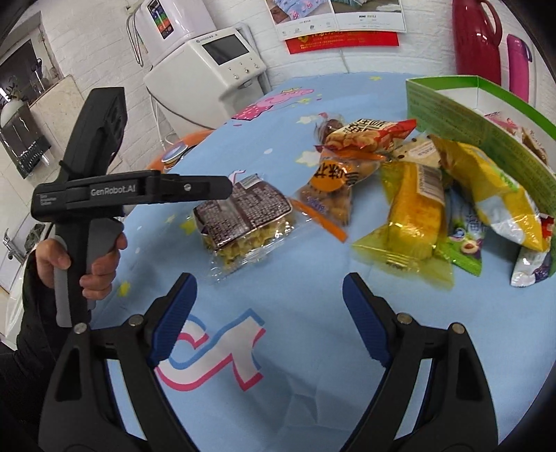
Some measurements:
Q: Checking: how far is the point at column 427, row 167 from my camera right now?
[1] 12.7 centimetres
[2] 19.6 centimetres
[3] 8.3 centimetres
[4] 30.2 centimetres
A: 1
Q: What distance separates the point at column 439, row 295 from the camera?
[1] 15.6 centimetres
[2] 10.3 centimetres
A: 2
Q: Is it the case that the point at column 151, row 285 lies farther from the camera than the point at column 258, row 74?
[1] Yes
[2] No
A: 2
Q: Give an estimate of the distance between the point at column 359, row 342 and the point at column 439, row 295.
[1] 3.4 centimetres
[2] 6.4 centimetres
A: 2
Q: How far are the point at column 151, row 285 and the point at column 191, row 265 from each other?
[1] 39.1 centimetres
[2] 6.0 centimetres
[3] 11.2 centimetres
[4] 20.9 centimetres
A: 2
Q: Please report the distance between the lens and the point at column 359, row 342.
[1] 10.9 centimetres
[2] 6.1 centimetres
[3] 19.2 centimetres
[4] 3.5 centimetres
A: 1
